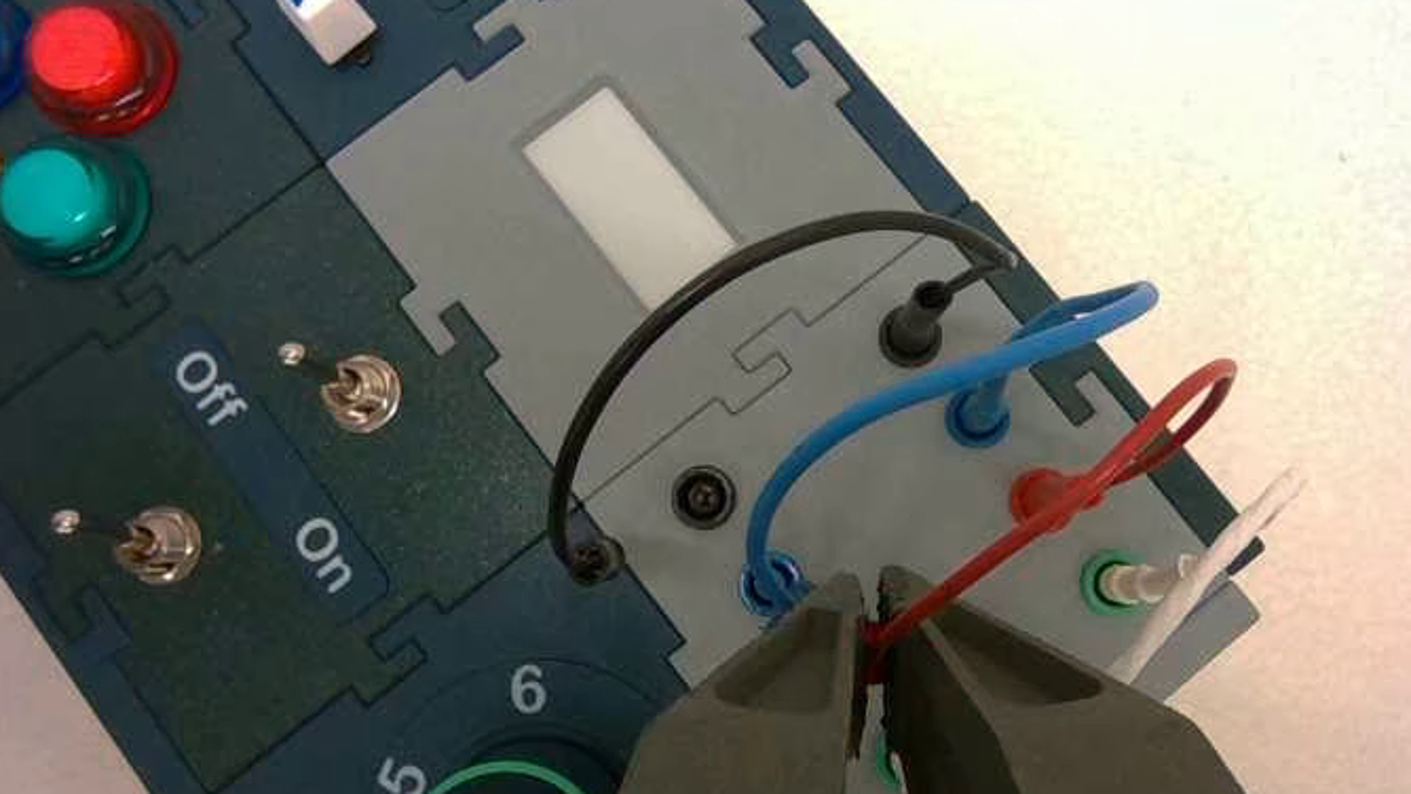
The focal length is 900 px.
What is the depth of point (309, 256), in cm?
20.0
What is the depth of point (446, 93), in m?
0.20
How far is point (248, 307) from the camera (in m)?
0.20
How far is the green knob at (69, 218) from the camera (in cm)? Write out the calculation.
Actual span ≈ 2.9 cm
Opposite edges: (58, 271), (85, 143)
Span in the image = sqrt((85 - 58)^2 + (271 - 143)^2) = 131 px
Distance from the camera = focal length * actual span / span in the image = 900 * 2.9 / 131 = 19.9 cm
